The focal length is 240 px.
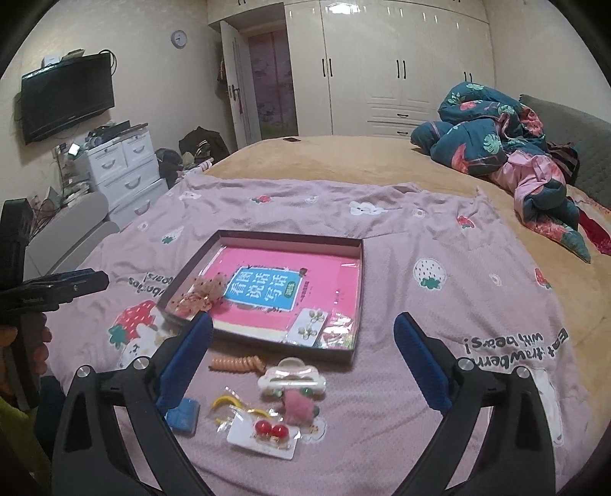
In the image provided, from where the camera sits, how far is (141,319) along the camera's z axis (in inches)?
13.04

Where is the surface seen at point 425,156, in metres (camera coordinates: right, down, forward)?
(0.659, -0.513, 1.073)

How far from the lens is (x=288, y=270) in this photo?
0.416m

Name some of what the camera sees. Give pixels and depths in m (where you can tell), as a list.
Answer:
- shallow box (357, 275)
- blue label (267, 288): 0.383 m
- orange spiral hair tie (237, 363)
- crumpled dark floral quilt (489, 141): 0.685 m

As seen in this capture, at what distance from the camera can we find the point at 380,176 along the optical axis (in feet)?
2.635

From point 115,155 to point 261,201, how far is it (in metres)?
1.213

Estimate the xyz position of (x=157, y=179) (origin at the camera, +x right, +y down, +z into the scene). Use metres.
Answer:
(-1.069, -0.524, 1.414)

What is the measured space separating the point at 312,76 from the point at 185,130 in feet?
4.876

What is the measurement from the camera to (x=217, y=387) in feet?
0.802

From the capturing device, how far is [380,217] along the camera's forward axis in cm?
52.6

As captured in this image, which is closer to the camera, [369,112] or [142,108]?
[142,108]

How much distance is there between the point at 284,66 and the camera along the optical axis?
266.5 centimetres

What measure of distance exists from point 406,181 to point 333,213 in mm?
397

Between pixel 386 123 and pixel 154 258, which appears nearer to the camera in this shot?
pixel 154 258

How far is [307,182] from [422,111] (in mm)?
2246

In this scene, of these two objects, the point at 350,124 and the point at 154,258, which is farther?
the point at 350,124

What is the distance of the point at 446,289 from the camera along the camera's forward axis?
326 millimetres

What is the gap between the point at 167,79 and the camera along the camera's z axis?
59.50 inches
